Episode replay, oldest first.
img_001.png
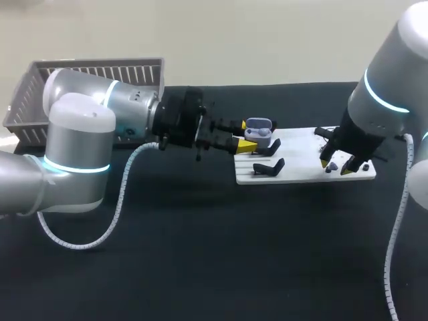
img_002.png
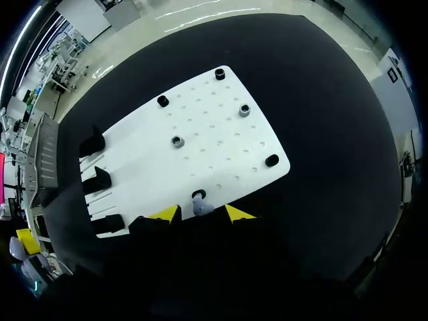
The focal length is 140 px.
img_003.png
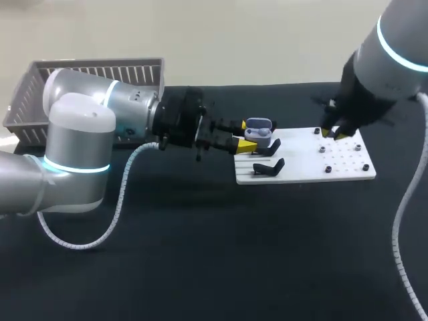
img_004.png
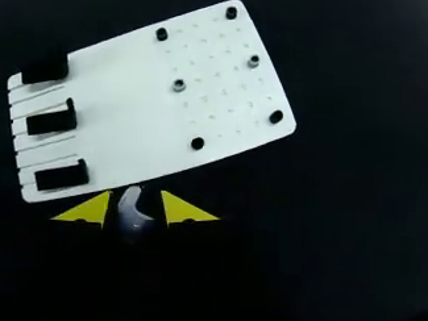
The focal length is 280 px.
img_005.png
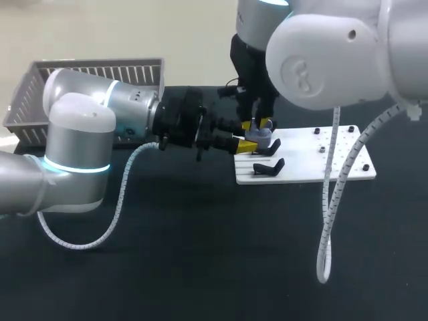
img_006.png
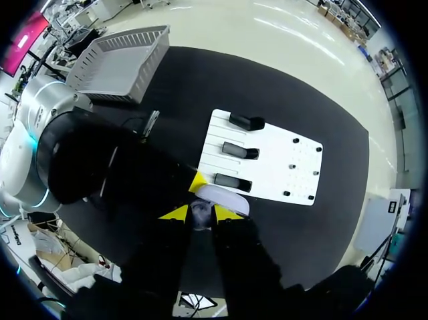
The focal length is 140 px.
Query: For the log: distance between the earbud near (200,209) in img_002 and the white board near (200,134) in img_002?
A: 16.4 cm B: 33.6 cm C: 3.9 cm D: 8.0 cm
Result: D: 8.0 cm
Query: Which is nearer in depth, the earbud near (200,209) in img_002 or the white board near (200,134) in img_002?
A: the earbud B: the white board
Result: A: the earbud
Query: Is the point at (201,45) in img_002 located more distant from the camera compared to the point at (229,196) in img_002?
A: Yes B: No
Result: A: Yes
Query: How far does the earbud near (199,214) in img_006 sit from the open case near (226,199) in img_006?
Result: 2.6 cm.
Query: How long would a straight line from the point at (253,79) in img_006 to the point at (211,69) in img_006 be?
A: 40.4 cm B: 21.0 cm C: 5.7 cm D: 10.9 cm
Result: D: 10.9 cm
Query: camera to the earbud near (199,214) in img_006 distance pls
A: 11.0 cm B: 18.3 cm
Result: A: 11.0 cm
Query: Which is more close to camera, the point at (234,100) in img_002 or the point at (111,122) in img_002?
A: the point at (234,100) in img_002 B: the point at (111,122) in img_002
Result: A: the point at (234,100) in img_002
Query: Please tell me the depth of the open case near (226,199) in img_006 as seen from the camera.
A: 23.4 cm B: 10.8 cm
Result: B: 10.8 cm
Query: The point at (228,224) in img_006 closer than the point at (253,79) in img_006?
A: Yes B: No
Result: A: Yes
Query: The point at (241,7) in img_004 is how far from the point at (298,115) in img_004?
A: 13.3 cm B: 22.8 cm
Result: A: 13.3 cm
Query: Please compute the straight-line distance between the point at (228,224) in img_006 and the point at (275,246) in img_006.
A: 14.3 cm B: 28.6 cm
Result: B: 28.6 cm
